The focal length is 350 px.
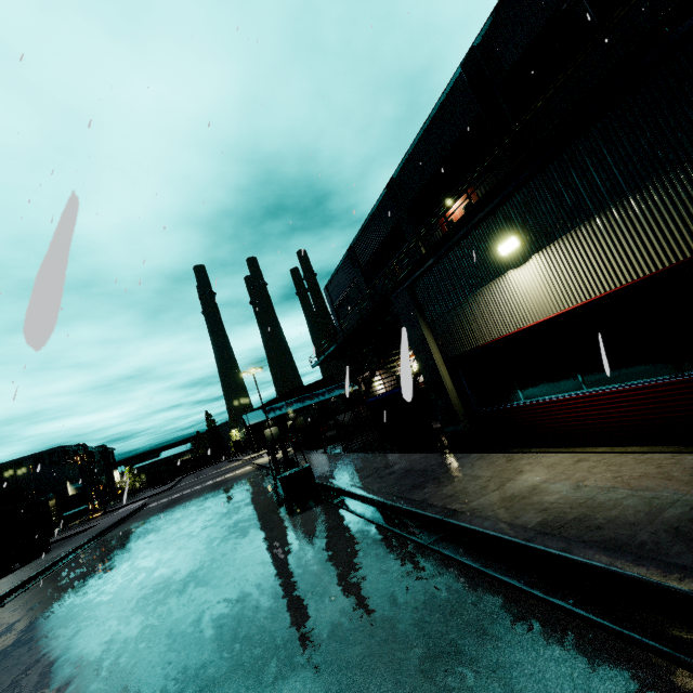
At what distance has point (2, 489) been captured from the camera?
69312 millimetres

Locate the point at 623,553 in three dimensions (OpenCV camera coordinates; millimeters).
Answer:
(2561, 1919, 3207)

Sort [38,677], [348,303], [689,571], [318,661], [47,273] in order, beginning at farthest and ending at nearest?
[348,303] → [38,677] → [318,661] → [689,571] → [47,273]

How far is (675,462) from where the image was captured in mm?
4598

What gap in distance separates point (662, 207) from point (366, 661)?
6683 mm

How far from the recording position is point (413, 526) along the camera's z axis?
6.11 m

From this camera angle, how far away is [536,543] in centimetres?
387

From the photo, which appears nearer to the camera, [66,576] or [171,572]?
[171,572]

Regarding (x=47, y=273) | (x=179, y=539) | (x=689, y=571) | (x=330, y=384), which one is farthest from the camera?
(x=330, y=384)

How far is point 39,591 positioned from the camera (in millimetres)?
12414

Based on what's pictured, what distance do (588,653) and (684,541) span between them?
138cm

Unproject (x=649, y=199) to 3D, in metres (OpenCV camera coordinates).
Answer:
(4.28, -2.07, 4.89)

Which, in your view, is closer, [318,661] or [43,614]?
[318,661]

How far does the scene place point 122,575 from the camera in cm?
1041

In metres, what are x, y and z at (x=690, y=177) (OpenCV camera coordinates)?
(4.43, -2.19, 4.47)

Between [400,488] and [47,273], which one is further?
[400,488]

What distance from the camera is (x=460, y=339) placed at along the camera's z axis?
9031 mm

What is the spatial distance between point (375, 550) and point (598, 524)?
3.42m

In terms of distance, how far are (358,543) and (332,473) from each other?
6.94 m

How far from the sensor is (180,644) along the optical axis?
16.7ft

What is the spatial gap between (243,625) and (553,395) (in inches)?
269

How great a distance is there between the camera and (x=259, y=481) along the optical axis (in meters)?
21.8

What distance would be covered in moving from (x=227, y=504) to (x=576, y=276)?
681 inches
